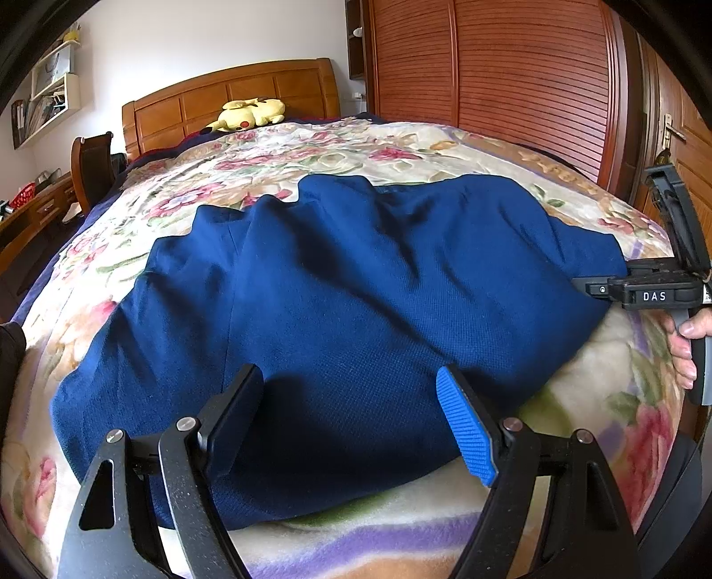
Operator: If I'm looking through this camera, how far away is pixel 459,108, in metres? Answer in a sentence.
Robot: Pixel 459,108 sits 0.873 metres from the camera.
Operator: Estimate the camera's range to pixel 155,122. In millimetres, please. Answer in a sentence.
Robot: Relative to the camera, pixel 155,122 sits at a depth of 1081 millimetres.
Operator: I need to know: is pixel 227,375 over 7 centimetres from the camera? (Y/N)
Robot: Y
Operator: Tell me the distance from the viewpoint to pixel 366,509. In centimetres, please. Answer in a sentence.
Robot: The camera sees pixel 366,509 at a depth of 10.0 centimetres.
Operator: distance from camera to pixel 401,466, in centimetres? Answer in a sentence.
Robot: Pixel 401,466 has a depth from the camera of 9.7 centimetres.
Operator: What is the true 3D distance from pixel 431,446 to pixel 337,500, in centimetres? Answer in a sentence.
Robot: Measured in 3D, the distance from pixel 431,446 to pixel 337,500 is 4.6 centimetres.
